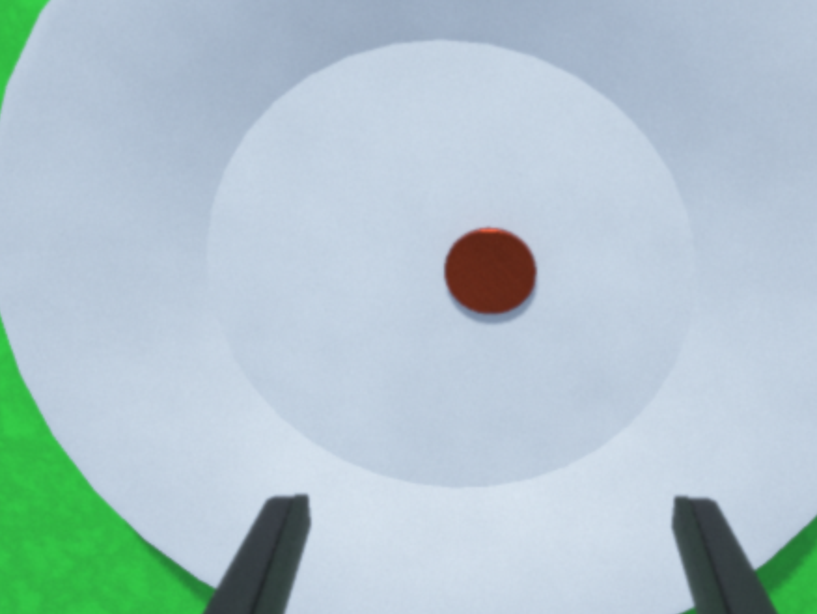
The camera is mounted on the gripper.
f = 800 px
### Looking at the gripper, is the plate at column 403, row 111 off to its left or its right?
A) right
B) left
B

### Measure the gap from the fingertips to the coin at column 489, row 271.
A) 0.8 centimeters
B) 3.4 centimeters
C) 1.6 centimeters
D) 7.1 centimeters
D

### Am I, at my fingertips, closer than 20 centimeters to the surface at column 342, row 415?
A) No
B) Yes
B

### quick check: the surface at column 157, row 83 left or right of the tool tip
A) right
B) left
B

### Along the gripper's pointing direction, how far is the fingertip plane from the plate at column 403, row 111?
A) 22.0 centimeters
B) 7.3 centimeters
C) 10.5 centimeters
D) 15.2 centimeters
B

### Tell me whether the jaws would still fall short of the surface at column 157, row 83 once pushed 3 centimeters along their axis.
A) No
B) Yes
B

